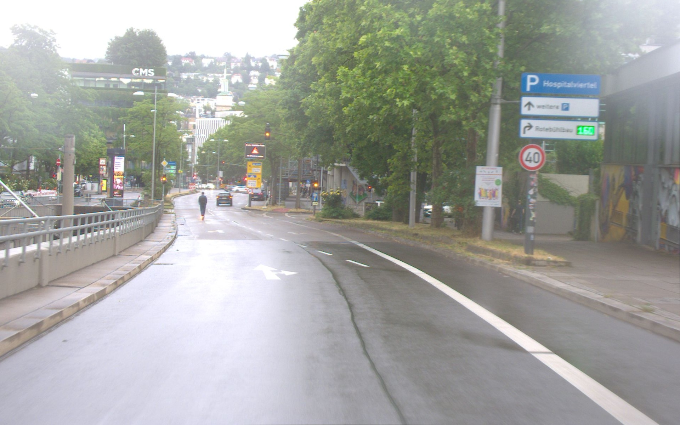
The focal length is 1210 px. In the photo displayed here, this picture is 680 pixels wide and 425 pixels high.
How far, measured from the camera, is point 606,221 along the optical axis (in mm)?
51165

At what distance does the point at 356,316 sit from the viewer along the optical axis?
1567 cm

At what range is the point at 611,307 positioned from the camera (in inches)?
667

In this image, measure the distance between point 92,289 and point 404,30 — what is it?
17.7 m

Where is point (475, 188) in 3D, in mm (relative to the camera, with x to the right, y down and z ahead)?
(4293, -612, 37759)

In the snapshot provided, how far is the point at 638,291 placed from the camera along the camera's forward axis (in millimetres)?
19121

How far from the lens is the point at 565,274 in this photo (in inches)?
911

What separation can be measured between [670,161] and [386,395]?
30300 millimetres

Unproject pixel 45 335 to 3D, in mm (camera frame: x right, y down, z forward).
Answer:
(-3076, 1326, 12774)

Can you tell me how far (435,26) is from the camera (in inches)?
1331

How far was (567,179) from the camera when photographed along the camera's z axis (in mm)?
67252

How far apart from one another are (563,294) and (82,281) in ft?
25.8

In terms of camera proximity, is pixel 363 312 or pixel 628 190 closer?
pixel 363 312

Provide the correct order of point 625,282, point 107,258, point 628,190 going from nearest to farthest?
point 625,282 < point 107,258 < point 628,190

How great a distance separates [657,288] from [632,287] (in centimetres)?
45

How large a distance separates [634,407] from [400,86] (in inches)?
955

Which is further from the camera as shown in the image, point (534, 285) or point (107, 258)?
point (107, 258)

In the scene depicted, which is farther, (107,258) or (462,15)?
(462,15)

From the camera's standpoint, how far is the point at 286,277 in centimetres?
2279

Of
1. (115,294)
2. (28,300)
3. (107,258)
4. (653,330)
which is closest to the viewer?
(653,330)

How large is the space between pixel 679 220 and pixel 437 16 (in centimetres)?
907

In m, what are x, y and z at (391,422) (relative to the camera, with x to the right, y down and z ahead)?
(0.36, 1.43, 8.17)

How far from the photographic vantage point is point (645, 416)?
28.6 ft
